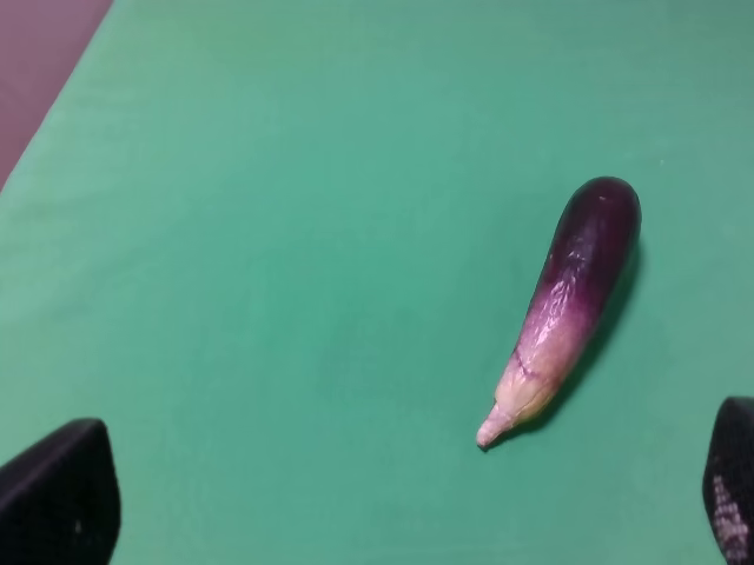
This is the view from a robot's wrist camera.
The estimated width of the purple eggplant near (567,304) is 0.034 m.
